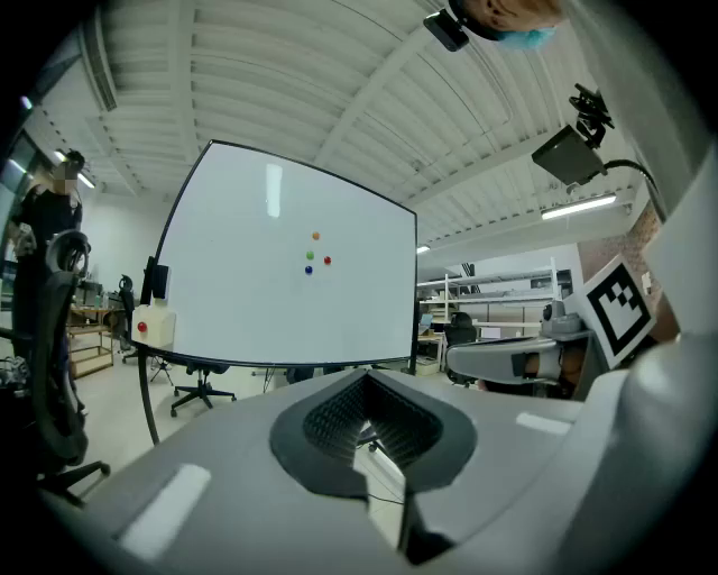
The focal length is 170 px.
Query: Which one is more in the foreground, the orange magnet at (316, 236) or the surface at (447, 263)?
Result: The orange magnet at (316, 236)
Query: camera to the surface at (511, 200) longer than camera to the surface at (458, 233)? Return a boolean.
Result: False
Query: distance from the orange magnet at (316, 236) to the surface at (305, 170)? A rough figure will do.
Result: Approximately 34 centimetres
Query: What's the range from the camera to the surface at (305, 170)? A rough figure will do.
Result: Approximately 67 centimetres
